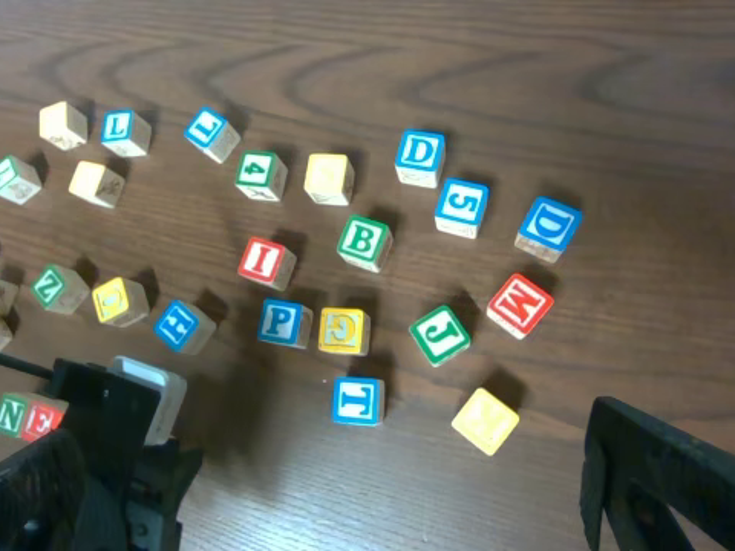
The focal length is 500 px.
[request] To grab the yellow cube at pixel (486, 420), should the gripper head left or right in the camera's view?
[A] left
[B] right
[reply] B
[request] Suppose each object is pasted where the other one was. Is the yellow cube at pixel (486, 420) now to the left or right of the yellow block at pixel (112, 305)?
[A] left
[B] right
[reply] A
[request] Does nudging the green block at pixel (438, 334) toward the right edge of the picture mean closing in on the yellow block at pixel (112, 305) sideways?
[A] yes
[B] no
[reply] B
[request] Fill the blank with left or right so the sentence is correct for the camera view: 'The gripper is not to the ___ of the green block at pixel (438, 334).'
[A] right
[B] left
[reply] A
